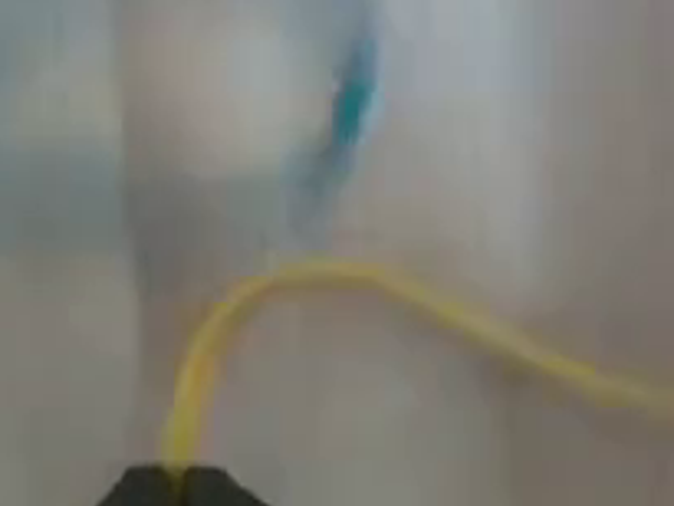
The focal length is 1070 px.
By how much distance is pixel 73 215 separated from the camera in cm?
11.5

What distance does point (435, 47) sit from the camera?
125mm

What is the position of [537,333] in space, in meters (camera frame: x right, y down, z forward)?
(0.022, 0.009, 0.129)

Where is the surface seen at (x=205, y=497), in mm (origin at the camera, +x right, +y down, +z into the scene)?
(-12, 22, 95)

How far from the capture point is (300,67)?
4.76 inches

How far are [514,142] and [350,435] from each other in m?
0.037

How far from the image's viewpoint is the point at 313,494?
0.124 m

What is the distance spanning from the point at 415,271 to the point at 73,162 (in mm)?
40

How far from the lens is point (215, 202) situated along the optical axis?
11.9 centimetres

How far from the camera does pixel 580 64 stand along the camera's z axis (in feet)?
0.422

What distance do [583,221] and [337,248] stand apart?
0.091 ft

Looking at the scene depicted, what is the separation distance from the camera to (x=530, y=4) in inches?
5.00

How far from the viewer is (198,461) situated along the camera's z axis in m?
0.121

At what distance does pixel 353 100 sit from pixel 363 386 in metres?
0.032

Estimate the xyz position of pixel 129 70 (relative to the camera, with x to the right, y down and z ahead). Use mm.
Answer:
(-23, -20, 116)

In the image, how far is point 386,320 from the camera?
12.5cm

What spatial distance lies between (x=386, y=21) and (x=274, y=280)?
3.1 cm

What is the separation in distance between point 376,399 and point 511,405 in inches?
0.61
